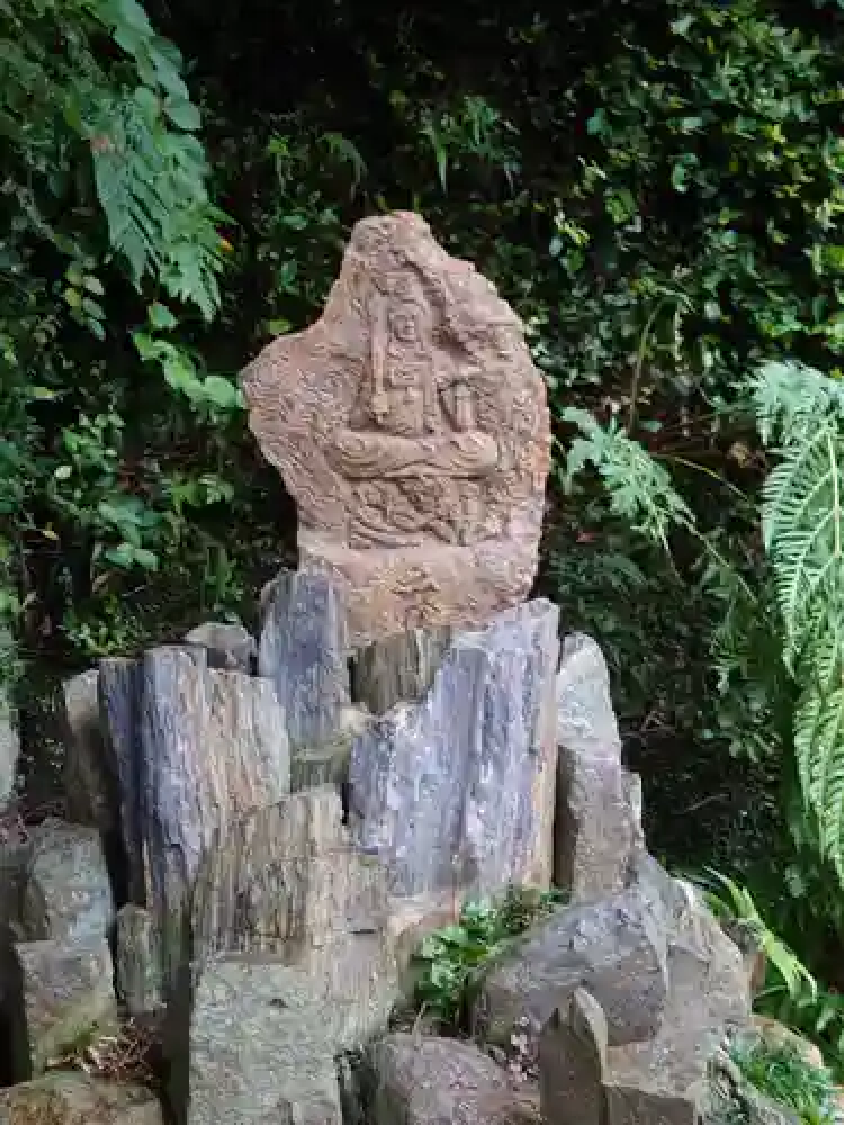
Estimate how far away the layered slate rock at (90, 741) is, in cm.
231.2
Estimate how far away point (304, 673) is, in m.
2.449
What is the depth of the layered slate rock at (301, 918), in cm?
201.2
